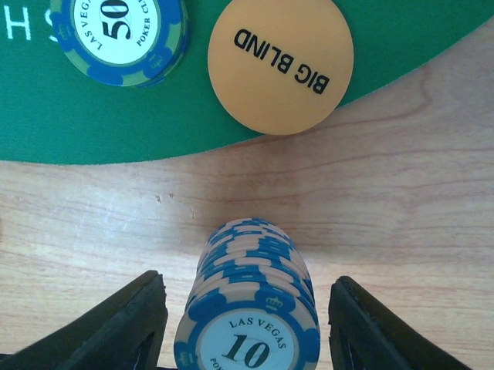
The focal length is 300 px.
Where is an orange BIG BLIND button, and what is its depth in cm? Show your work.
Pixel: (280, 55)
Edges: (208, 67), (352, 67)
Size in the image = 352 - 208 = 144 px
True size ≈ 4.8 cm
Distance from the camera = focal length * true size / size in the image = 300 * 4.8 / 144 = 10.0 cm
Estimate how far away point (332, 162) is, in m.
0.116
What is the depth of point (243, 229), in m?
0.108
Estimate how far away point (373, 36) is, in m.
0.102
